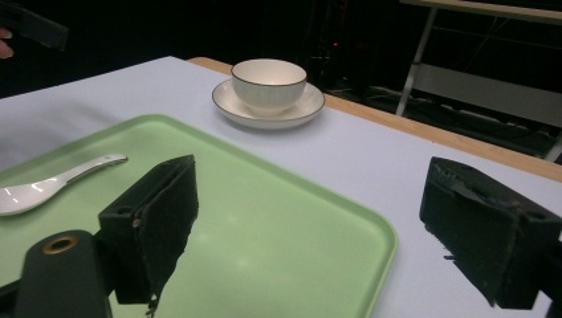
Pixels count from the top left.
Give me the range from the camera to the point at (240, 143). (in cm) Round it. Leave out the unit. 40
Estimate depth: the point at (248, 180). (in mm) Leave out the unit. 331
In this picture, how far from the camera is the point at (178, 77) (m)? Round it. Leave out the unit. 0.58
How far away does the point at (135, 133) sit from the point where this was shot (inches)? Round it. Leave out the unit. 16
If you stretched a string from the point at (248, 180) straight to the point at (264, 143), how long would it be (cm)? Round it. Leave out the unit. 9
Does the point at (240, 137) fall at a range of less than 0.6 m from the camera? Yes
